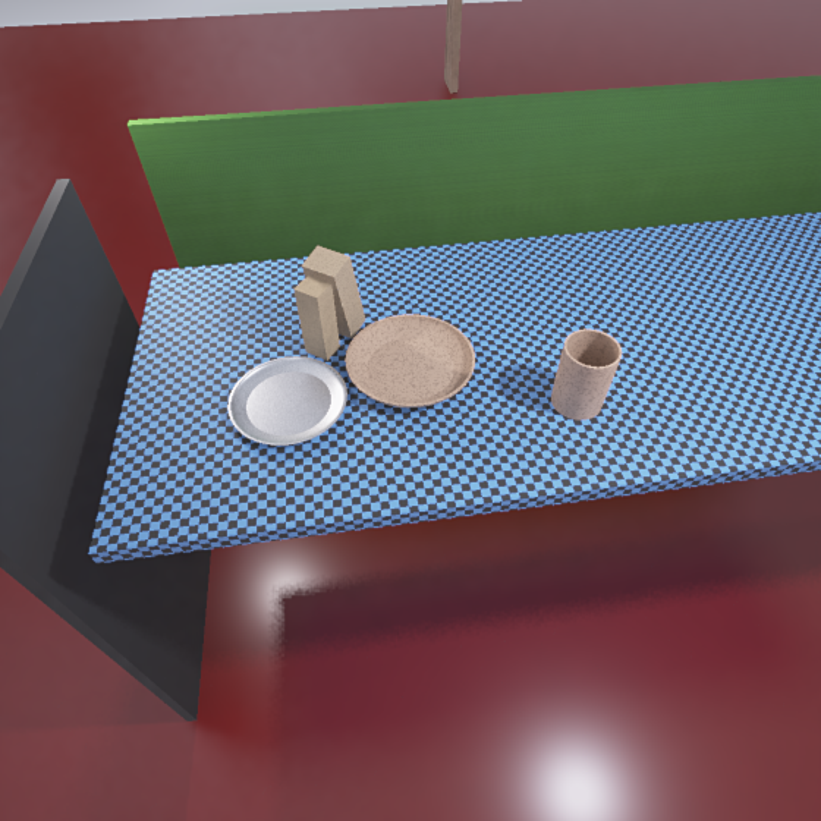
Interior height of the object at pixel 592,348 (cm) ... 11
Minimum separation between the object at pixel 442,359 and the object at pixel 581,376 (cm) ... 12
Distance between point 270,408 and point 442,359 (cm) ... 28
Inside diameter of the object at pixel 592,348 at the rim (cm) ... 7
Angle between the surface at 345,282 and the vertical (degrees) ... 0
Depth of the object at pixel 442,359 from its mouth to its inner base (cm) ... 2
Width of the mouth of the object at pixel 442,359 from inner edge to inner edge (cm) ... 19
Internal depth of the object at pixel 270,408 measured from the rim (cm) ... 1
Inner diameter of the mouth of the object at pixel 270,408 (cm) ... 17
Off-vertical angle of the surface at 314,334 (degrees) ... 0
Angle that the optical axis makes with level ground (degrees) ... 50
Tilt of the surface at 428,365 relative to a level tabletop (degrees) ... 0
